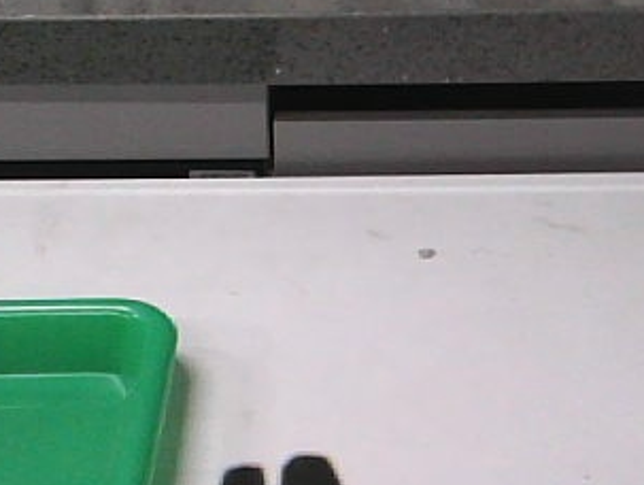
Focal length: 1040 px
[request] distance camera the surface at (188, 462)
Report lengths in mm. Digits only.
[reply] 386
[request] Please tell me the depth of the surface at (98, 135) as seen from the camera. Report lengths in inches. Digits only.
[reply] 23.9
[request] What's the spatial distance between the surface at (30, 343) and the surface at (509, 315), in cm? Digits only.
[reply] 21.0
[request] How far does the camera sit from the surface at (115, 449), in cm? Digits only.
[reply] 39.3
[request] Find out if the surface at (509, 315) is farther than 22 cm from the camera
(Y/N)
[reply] Y
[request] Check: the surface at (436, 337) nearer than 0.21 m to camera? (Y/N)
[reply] N
